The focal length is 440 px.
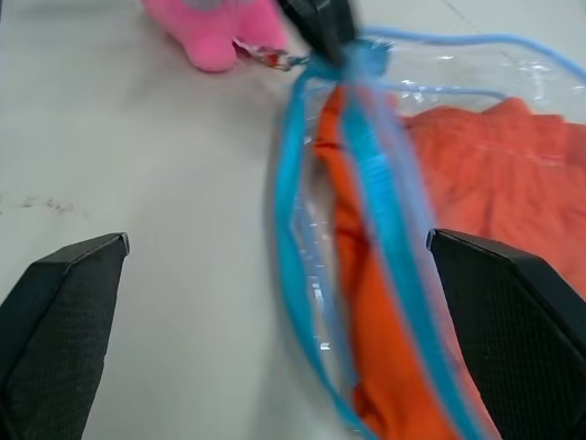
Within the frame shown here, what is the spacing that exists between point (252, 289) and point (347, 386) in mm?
56

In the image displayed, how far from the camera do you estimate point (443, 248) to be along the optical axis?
9.9cm

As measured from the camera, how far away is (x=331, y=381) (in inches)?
7.05

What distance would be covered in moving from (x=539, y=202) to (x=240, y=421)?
0.614 feet

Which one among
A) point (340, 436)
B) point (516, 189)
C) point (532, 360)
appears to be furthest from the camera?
point (516, 189)

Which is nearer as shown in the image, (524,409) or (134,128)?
(524,409)

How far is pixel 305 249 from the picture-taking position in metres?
0.213

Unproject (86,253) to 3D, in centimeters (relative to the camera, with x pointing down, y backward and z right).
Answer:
(0.6, -7.7, -3.7)

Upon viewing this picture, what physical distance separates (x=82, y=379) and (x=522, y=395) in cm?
7.2

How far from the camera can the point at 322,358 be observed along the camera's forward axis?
0.607ft

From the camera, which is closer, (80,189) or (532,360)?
(532,360)

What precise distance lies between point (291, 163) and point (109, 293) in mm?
162

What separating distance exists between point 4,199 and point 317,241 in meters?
0.155

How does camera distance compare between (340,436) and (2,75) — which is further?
(2,75)

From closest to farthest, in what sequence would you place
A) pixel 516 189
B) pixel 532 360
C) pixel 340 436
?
pixel 532 360 < pixel 340 436 < pixel 516 189

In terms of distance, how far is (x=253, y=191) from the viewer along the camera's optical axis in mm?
229

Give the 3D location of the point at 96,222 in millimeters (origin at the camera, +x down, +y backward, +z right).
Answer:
(1, -206, -95)

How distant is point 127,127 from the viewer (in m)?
0.247

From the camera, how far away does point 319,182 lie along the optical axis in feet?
0.780

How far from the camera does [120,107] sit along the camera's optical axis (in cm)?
25.6

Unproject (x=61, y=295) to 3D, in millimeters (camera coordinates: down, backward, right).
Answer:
(12, -66, -36)

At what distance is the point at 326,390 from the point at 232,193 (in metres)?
0.105

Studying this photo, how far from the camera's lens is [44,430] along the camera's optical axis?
0.060 m
